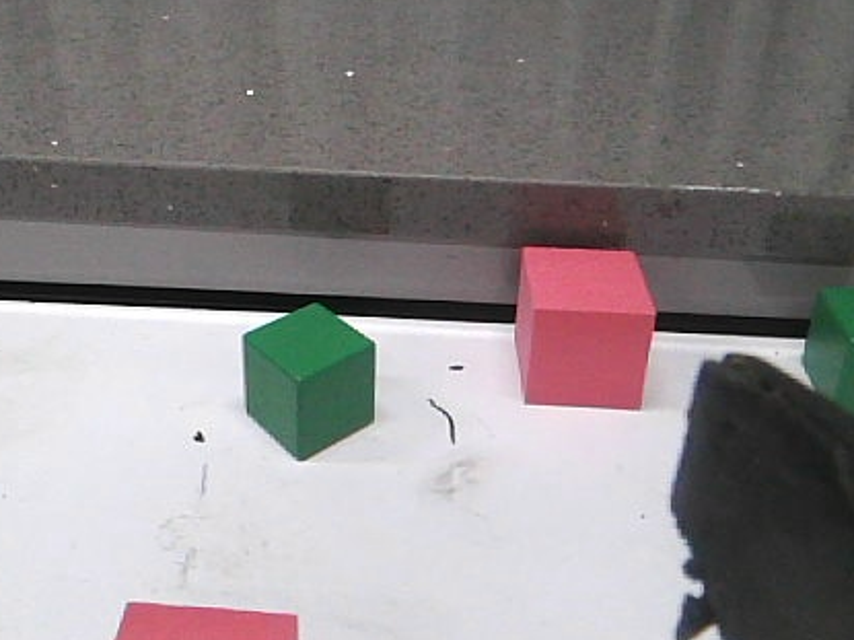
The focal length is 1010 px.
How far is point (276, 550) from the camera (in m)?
0.439
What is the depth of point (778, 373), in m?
0.087
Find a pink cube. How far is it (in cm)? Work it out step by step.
Pixel: (585, 324)
Endpoints: (581, 404), (589, 250)
Size in pixels = sqrt((589 - 581)^2 + (404 - 250)^2) = 154 px
Actual size ≈ 8.1 cm
Depth = focal length * actual size / size in pixels = 1010 * 8.1 / 154 = 53.1 cm
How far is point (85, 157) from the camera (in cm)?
57.0
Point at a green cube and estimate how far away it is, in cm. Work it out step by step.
Pixel: (311, 365)
Endpoints: (280, 317), (341, 438)
Size in pixels = sqrt((341 - 280)^2 + (438 - 317)^2) = 136 px
Actual size ≈ 6.6 cm
Depth = focal length * actual size / size in pixels = 1010 * 6.6 / 136 = 49.0 cm
